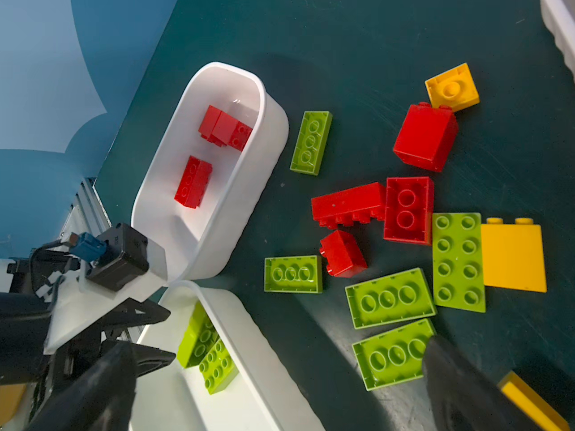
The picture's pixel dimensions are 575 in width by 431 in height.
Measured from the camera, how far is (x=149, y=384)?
36.9cm

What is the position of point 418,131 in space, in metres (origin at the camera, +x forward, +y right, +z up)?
(0.236, 0.102, 0.062)

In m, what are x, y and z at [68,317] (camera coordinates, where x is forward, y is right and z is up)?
(0.213, -0.155, -0.066)

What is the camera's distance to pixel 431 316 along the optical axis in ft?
0.792

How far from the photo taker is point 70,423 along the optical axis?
0.065 meters

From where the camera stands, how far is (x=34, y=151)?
2.028 ft

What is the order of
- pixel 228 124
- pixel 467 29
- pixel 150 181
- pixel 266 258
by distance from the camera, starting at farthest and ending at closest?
pixel 150 181, pixel 228 124, pixel 266 258, pixel 467 29

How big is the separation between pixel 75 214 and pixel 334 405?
2.356ft

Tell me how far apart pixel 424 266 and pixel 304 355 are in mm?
134

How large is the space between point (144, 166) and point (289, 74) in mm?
333

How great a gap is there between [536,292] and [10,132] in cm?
83.9

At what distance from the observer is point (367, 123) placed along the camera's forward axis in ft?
0.963

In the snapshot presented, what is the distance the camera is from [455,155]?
0.246 m

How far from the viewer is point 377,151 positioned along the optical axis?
28.4cm

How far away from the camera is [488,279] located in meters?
0.212

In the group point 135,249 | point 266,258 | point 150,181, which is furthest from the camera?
point 150,181

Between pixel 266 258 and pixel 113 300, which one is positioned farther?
pixel 266 258

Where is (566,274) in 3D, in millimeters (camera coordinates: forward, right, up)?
(202, 174, -33)

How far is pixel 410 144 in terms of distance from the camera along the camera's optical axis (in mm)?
239

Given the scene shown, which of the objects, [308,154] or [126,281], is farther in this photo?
[308,154]

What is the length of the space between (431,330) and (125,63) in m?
0.730

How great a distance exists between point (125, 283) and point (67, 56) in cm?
58.4

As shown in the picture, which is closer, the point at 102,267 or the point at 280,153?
the point at 102,267
